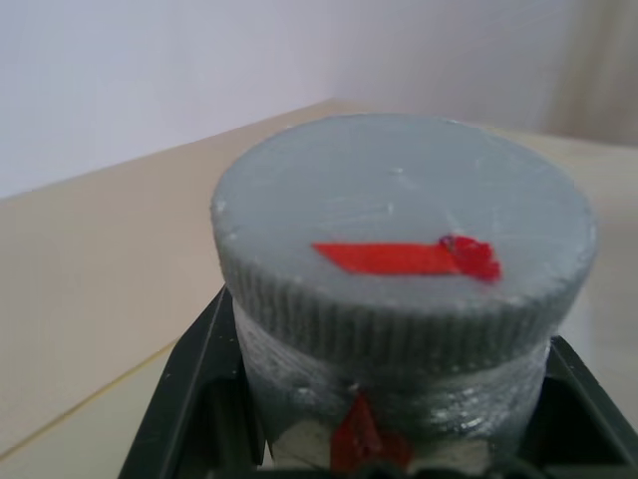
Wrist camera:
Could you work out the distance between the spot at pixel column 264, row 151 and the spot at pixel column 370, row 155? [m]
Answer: 0.017 meters
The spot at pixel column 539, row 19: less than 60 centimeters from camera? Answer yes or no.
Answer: no
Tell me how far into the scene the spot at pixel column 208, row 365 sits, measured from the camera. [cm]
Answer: 6.2 centimeters
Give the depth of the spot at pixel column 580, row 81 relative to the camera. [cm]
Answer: 82.0 centimeters
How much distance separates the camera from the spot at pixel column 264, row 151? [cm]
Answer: 6.4 centimeters
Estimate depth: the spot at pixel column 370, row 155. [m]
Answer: 0.062 meters
